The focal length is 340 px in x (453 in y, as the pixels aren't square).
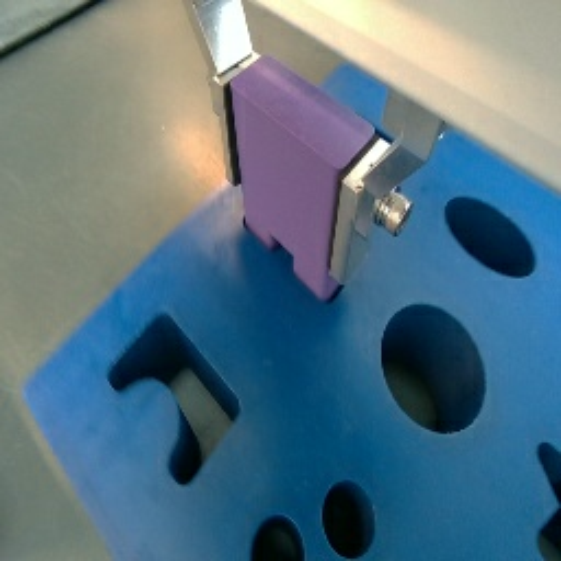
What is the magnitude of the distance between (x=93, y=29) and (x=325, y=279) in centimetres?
33.3

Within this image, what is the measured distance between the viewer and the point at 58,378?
137 mm

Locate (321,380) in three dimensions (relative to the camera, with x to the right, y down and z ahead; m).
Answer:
(0.019, 0.030, 0.137)

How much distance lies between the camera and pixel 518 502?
0.120m

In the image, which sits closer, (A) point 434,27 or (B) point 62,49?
(A) point 434,27

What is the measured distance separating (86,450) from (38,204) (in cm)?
17.4

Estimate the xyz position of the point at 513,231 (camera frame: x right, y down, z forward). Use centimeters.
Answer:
(12.4, -1.9, 17.5)

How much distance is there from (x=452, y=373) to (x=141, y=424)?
142 millimetres

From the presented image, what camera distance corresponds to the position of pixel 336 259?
12.7 centimetres

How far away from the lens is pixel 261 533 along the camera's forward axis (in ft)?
0.384

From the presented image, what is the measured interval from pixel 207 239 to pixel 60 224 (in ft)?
0.436

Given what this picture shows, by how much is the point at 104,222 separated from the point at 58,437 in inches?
5.31

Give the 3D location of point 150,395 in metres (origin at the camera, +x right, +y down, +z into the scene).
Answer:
(-0.049, 0.034, 0.134)

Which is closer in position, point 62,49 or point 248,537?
point 248,537

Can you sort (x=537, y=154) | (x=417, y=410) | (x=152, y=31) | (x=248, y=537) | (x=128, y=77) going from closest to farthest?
(x=537, y=154) < (x=248, y=537) < (x=417, y=410) < (x=128, y=77) < (x=152, y=31)

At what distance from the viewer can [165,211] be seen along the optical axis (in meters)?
0.238

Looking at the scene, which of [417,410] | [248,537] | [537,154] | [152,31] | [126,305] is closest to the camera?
[537,154]

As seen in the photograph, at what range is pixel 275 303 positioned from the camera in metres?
0.152

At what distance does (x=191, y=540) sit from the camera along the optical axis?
0.114 m

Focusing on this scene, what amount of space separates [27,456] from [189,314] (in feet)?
0.349

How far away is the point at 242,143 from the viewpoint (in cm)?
13.7

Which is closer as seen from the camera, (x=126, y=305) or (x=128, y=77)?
(x=126, y=305)

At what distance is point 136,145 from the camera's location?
0.872 feet
